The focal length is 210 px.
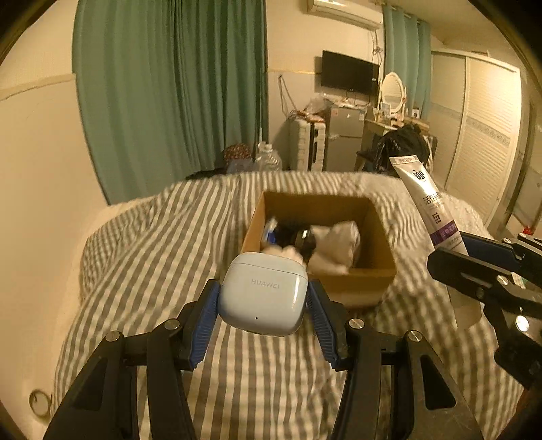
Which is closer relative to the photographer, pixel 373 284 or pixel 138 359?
pixel 138 359

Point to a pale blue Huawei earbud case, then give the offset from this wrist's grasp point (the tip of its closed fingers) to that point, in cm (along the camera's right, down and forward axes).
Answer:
[262,294], offset (0.0, -0.3, -2.7)

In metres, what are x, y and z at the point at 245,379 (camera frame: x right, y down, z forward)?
(-0.020, 0.167, 0.193)

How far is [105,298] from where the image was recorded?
0.206 meters

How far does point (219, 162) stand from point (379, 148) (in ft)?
5.706

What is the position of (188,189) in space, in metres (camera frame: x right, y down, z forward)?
(-0.161, -0.094, 0.425)

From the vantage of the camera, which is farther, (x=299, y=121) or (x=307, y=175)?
(x=299, y=121)

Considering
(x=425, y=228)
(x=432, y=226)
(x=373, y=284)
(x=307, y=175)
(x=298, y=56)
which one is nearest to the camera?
(x=432, y=226)

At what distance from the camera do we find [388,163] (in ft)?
4.252

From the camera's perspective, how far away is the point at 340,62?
1.561 m

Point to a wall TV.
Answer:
(350, 72)

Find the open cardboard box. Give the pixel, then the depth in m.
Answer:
[372, 282], 0.247 m

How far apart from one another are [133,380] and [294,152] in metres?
2.097

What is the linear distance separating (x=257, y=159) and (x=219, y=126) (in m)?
0.830

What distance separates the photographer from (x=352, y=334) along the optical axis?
0.072 meters

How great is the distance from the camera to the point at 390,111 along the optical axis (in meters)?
1.812

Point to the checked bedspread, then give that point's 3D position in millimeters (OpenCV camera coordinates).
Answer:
(152,270), at (-153, 53, 256)

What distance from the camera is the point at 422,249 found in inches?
13.35

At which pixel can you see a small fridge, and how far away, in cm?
(342, 138), 180.5 cm

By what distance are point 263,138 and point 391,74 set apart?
5.982 ft

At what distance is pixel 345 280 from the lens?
0.248m

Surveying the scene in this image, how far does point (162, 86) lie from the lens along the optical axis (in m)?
1.251
